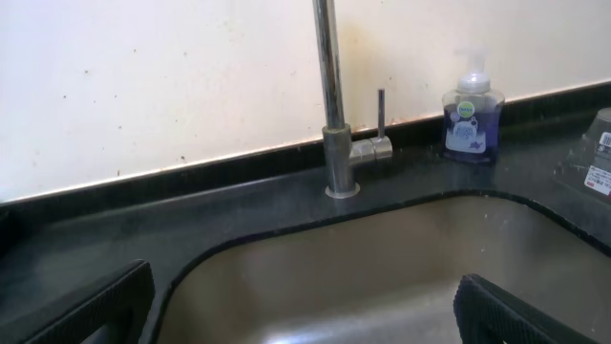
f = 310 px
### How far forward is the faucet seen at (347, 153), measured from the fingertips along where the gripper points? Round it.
approximately 29 cm

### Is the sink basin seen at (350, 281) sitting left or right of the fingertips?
right

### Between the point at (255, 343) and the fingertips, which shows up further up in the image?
the fingertips

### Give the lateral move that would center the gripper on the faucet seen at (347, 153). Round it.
5 cm right

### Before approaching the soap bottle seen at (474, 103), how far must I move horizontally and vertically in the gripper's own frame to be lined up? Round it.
23 cm right and 4 cm down

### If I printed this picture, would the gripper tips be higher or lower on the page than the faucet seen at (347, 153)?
lower

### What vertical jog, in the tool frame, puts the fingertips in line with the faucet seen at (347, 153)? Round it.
9 cm down

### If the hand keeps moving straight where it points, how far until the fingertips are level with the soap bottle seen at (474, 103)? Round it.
approximately 36 cm

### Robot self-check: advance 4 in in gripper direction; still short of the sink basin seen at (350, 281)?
yes

